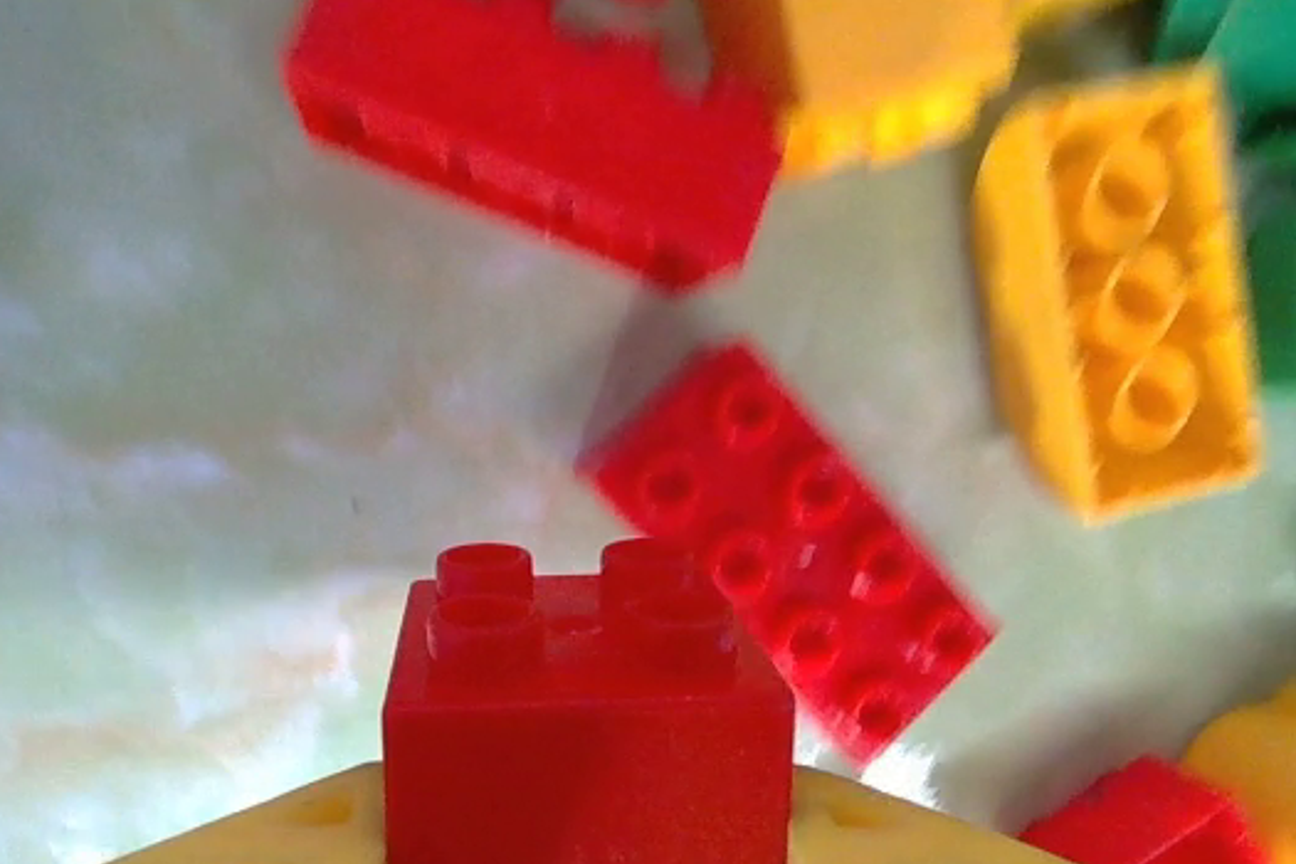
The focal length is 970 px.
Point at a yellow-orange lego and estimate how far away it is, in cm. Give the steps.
Position in the image: (1109, 260)
Edge pixels: (1089, 88), (1141, 506)
Size in pixels = sqrt((1141 - 1089)^2 + (506 - 88)^2) = 421 px
True size ≈ 6.4 cm
Distance from the camera = focal length * true size / size in pixels = 970 * 6.4 / 421 = 14.7 cm
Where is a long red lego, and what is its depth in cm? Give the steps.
Position in the image: (588, 739)
Edge pixels: (386, 794), (788, 794)
Size in pixels = 788 - 386 = 402 px
True size ≈ 2.8 cm
Distance from the camera = focal length * true size / size in pixels = 970 * 2.8 / 402 = 6.8 cm
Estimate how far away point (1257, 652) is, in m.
0.183
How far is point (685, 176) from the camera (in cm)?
12.6
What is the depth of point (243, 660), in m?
0.153
